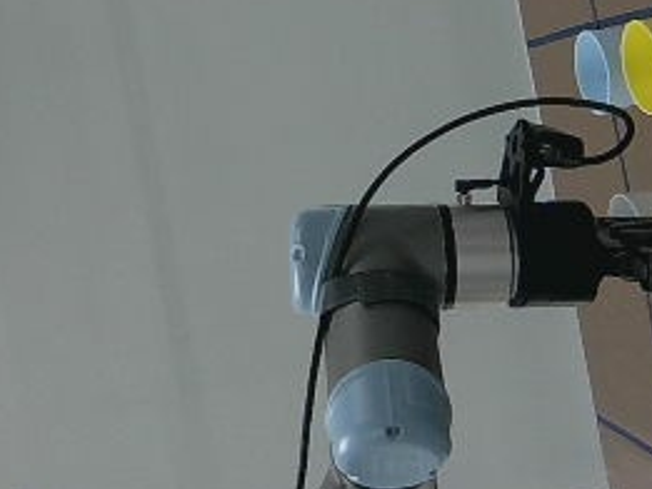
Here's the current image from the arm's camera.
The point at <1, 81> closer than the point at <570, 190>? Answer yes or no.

no

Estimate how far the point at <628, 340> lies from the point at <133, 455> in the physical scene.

My estimate is 1.03 m.

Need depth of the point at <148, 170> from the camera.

2.08 m from the camera.

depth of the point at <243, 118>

That's 2.10 m.

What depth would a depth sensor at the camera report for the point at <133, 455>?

The depth is 2.09 m.

